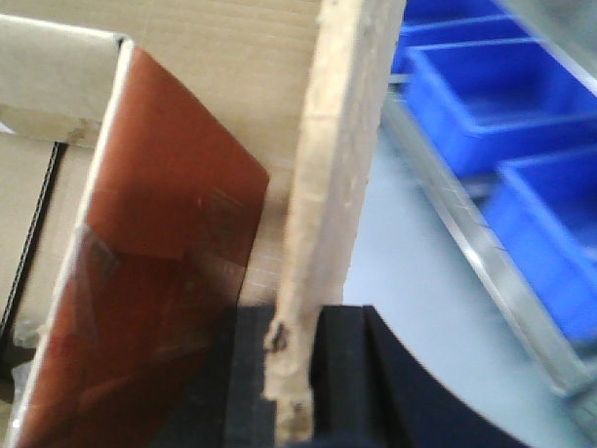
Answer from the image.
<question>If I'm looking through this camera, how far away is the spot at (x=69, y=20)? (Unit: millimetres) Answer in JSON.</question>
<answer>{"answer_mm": 301}</answer>
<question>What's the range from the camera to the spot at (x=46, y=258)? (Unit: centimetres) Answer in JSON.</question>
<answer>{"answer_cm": 29}</answer>
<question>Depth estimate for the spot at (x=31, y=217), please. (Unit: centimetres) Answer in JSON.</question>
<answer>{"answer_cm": 29}</answer>
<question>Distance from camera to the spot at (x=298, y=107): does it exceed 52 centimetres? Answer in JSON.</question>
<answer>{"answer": false}</answer>
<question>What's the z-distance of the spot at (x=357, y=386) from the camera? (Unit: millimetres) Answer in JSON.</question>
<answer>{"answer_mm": 86}</answer>
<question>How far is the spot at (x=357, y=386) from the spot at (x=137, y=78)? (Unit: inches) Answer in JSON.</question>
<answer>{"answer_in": 4}</answer>
